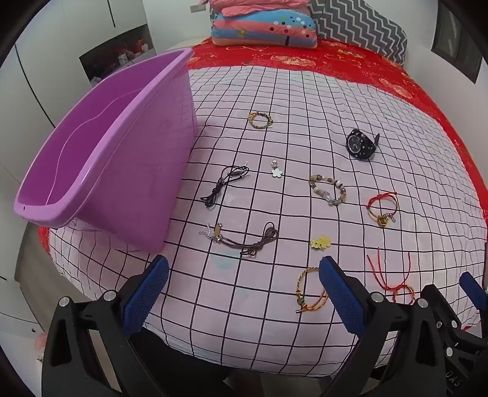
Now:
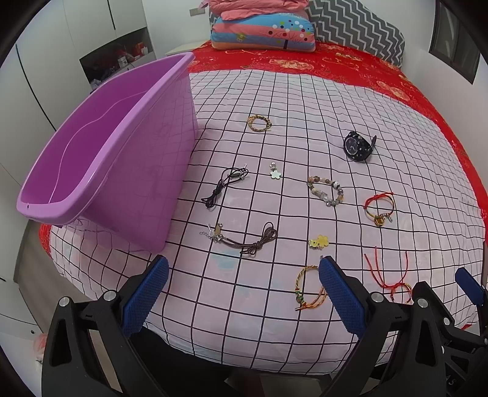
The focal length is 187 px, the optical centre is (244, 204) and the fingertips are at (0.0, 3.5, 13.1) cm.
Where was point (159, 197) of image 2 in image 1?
[157, 196]
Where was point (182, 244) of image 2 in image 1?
[181, 244]
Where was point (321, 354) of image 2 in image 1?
[321, 356]
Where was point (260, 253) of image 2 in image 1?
[261, 254]
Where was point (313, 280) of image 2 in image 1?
[315, 282]
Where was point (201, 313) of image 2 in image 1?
[200, 315]
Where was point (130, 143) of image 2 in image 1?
[124, 142]
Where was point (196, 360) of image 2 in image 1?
[196, 361]
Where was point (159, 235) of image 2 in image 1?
[158, 235]
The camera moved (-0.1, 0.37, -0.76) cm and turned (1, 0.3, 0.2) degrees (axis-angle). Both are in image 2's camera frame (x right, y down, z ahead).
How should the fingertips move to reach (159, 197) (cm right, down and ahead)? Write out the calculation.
In image 1: (157, 196)
Lens distortion: small
With the camera's turn undone = (157, 196) rotated by (-1, -0.3, -0.2) degrees = (156, 200)
Disparity in x = 156 - 159 = -3 px, too small to triangulate
Estimated depth ≈ 23.8 cm
Right of the camera ≈ -11.7 cm
Down from the camera ≈ -0.9 cm
From the fingertips = (right, down, depth) - fingertips = (-11.7, -0.9, 23.8) - (0.0, 3.5, 13.1) = (-11.7, -4.4, 10.7) cm
If I closed now, would that point be between the fingertips? no
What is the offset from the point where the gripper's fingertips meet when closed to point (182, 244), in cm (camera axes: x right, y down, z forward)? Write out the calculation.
In image 1: (181, 244)
Lens distortion: small
With the camera's turn undone = (181, 244) rotated by (-1, -0.3, -0.2) degrees = (180, 248)
Disparity in y = 248 - 244 = 4 px, too small to triangulate
Estimated depth ≈ 26.9 cm
Right of the camera ≈ -9.4 cm
Down from the camera ≈ 6.2 cm
From the fingertips = (right, down, depth) - fingertips = (-9.4, 6.2, 26.9) - (0.0, 3.5, 13.1) = (-9.4, 2.7, 13.8) cm
If I closed now, would that point be between the fingertips? no
